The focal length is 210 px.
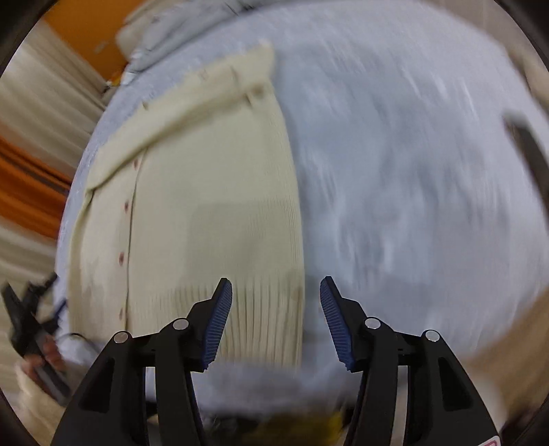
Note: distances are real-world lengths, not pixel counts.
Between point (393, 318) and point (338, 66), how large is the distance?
33.2cm

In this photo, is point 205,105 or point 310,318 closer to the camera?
point 310,318

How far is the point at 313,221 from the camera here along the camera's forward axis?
0.600 ft

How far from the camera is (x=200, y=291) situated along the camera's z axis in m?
0.186

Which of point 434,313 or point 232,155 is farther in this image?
point 232,155

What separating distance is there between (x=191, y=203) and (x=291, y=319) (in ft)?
0.516

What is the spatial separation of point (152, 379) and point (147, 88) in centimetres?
76.3

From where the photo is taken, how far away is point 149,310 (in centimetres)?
19.8

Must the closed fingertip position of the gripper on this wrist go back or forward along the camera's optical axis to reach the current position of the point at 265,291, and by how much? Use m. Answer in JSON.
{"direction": "forward", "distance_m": 0.036}

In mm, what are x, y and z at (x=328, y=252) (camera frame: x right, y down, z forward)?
(43, 17, 171)

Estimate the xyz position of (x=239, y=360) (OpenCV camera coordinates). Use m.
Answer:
(-0.033, 0.115, 0.163)

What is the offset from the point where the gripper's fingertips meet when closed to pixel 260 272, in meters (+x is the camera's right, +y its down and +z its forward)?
(-0.013, -0.003, 0.042)

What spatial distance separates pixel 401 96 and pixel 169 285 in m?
0.352

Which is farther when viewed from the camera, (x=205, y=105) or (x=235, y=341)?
(x=205, y=105)

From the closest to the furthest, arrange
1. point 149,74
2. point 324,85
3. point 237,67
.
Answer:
point 324,85, point 237,67, point 149,74

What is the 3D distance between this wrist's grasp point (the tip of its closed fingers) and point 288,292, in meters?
0.031

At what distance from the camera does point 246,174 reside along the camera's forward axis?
20.7 cm

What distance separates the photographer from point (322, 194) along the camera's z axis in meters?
0.188

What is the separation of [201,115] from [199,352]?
12.35 inches

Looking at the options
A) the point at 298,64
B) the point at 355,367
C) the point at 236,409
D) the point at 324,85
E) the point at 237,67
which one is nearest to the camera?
the point at 355,367

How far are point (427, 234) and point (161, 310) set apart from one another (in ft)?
0.873

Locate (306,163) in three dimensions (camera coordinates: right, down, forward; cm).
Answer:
(3.0, -6.7, 20.3)

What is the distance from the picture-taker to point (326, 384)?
141mm

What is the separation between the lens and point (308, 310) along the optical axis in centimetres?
16.1

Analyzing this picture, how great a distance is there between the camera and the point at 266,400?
0.153 m

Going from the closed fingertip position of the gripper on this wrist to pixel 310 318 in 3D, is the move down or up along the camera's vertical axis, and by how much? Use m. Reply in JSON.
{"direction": "down", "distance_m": 0.033}

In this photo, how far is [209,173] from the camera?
226mm
